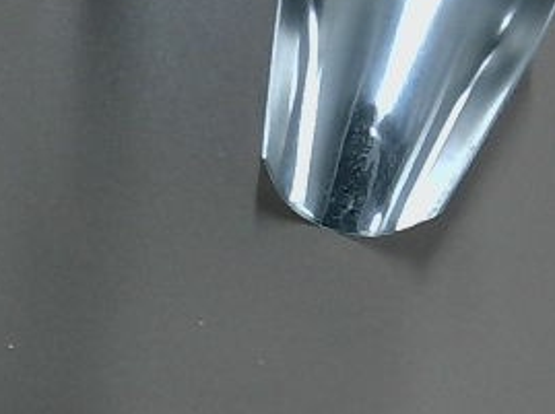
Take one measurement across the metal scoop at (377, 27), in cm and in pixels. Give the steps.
True size ~ 9.3 cm
Edges: (277, 15), (535, 48)
Size in pixels = sqrt((535 - 277)**2 + (48 - 15)**2) = 260 px
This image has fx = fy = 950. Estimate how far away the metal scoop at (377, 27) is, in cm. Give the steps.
Depth = focal length * true size / size in pixels = 950 * 9.3 / 260 = 34.0 cm
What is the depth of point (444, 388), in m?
0.359
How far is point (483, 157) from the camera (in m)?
0.366
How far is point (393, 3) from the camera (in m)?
0.344
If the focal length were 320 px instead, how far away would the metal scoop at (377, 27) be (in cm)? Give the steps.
Depth = focal length * true size / size in pixels = 320 * 9.3 / 260 = 11.4 cm
